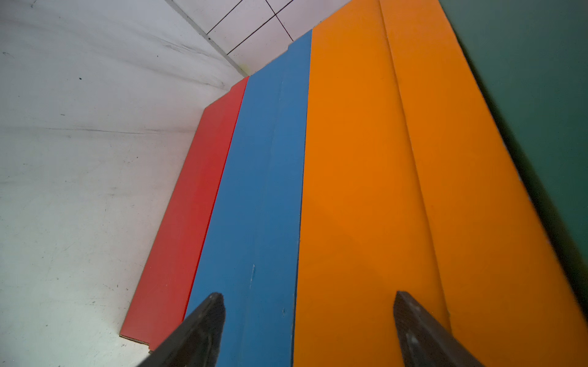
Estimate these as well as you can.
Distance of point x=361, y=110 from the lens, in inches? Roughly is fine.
6 inches.
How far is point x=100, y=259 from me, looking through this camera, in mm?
229 millimetres.
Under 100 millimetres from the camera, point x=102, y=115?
No.
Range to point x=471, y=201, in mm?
100 millimetres.
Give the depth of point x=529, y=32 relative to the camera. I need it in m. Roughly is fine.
0.11 metres.
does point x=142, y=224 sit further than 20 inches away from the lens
No.
